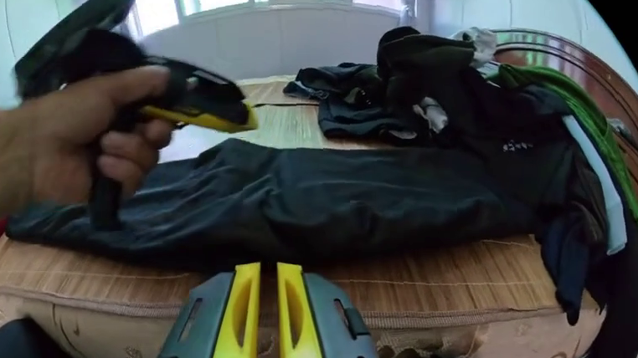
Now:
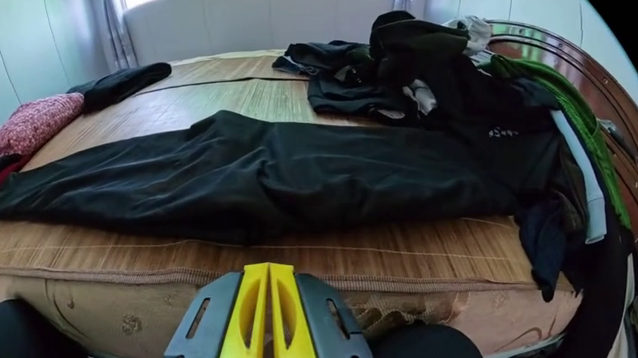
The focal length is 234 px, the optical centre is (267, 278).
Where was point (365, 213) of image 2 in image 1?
[376, 243]
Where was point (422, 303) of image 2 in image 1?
[439, 338]
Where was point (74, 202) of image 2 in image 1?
[82, 229]
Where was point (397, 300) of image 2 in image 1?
[411, 337]
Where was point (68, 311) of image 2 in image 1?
[73, 337]
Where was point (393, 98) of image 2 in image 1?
[404, 117]
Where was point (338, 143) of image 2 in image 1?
[347, 168]
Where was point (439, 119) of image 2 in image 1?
[451, 136]
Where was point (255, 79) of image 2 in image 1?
[266, 105]
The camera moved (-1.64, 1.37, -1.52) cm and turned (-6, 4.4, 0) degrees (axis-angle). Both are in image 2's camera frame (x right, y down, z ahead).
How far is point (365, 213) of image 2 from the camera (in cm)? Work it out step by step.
Same point in image 1: (376, 243)
Lens distortion: too large to triangulate
Estimated depth ≈ 29.2 cm
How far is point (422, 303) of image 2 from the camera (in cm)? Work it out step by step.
Same point in image 1: (439, 338)
Lens distortion: too large to triangulate
Estimated depth ≈ 26.5 cm
